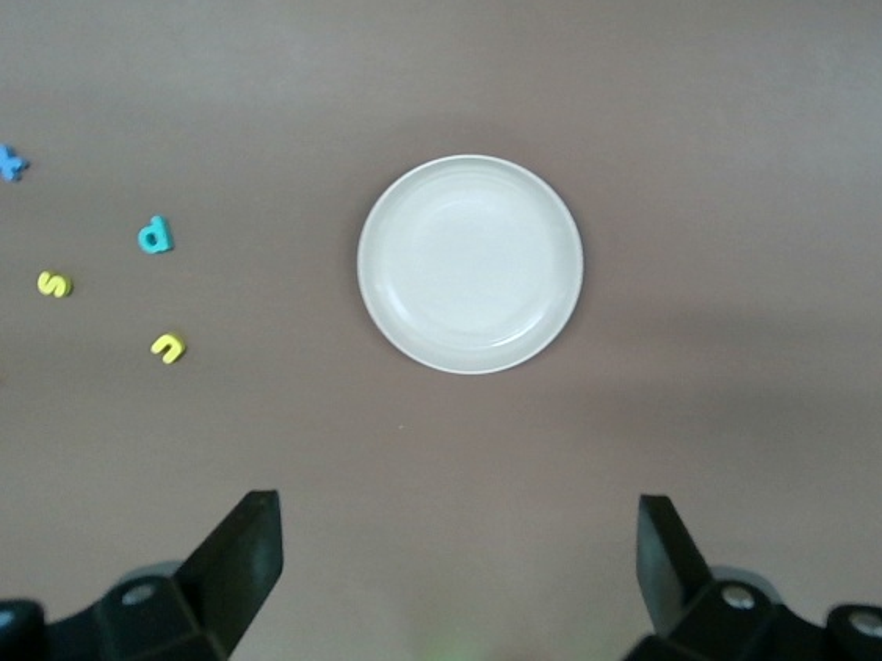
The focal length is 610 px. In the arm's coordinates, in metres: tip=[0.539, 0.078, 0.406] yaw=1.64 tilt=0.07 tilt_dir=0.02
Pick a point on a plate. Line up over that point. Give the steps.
Plate: pixel (472, 260)
Where the gripper would land: (490, 273)
Offset right in the image ≈ -0.016 m
Offset up in the image ≈ 0.012 m
Image right, in the arm's axes = (cos(yaw), sin(yaw)) = (cos(1.64), sin(1.64)) = (-0.069, 0.998)
Image up, in the arm's axes = (-sin(yaw), cos(yaw)) = (-0.998, -0.069)
Move = offset right × image right + offset up × image up = -0.016 × (-0.069, 0.998) + 0.012 × (-0.998, -0.069) = (-0.011, -0.017) m
Target = tip + move = (0.539, 0.078) + (-0.011, -0.017) = (0.528, 0.061) m
Length of the move = √((-0.011)² + (-0.017)²) = 0.02025 m
Lined up before moving (within 0.02 m)? 0.02025 ≥ 0.02, so no
